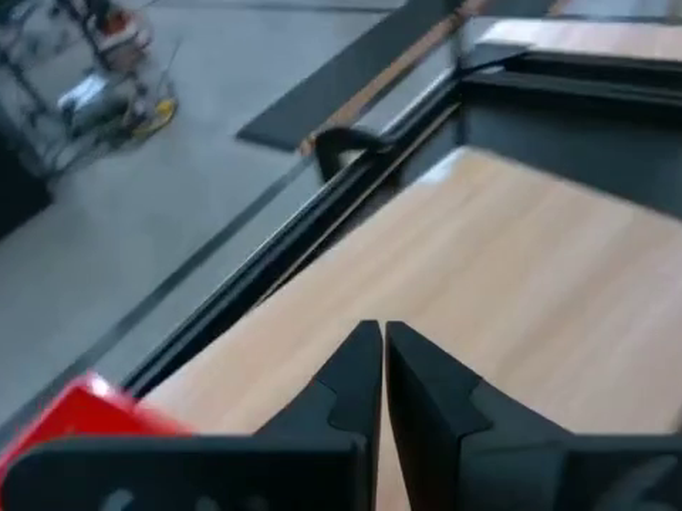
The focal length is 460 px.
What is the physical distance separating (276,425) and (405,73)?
2.491 metres

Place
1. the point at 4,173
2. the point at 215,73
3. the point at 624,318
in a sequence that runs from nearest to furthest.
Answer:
the point at 624,318 < the point at 4,173 < the point at 215,73

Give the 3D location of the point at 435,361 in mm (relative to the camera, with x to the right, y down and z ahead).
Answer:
(17, 19, 82)

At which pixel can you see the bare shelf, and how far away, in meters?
(550,297), 0.246 meters

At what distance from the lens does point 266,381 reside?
247 millimetres

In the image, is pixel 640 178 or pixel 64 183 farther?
pixel 64 183

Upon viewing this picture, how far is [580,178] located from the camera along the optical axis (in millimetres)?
342

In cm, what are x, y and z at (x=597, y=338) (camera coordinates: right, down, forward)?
(12.6, 4.1, 22.4)

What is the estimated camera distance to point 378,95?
2.240 meters

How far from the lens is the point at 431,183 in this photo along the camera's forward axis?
1.068 feet

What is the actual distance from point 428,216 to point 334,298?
0.284ft

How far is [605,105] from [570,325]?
25.2cm

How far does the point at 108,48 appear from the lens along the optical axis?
2972 mm

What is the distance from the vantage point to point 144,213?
205.8 cm

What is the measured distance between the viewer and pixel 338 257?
11.64 inches

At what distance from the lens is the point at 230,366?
0.258 m

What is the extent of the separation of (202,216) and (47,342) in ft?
2.419

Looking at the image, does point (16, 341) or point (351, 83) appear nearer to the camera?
point (16, 341)
